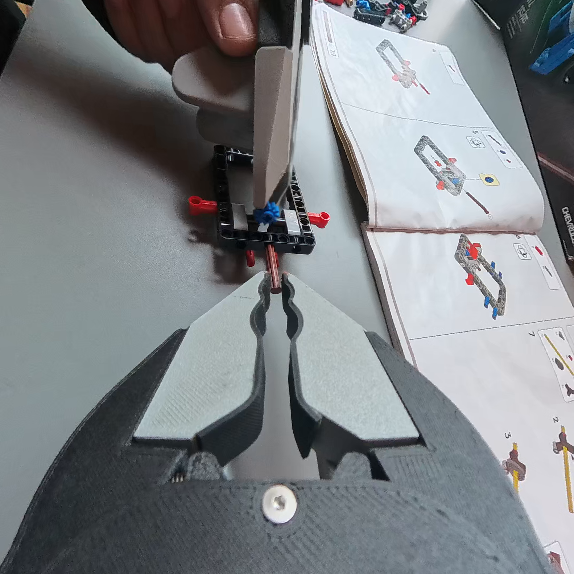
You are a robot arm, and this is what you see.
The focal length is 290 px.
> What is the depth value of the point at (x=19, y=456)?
115 mm.
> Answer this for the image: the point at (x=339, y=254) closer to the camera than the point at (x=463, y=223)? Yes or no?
Yes.
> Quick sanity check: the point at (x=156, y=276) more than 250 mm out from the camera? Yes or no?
No.
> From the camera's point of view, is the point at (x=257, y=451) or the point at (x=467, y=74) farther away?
The point at (x=467, y=74).
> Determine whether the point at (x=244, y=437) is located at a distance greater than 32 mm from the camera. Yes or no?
Yes.
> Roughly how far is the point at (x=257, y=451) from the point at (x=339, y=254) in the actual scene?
136 mm.
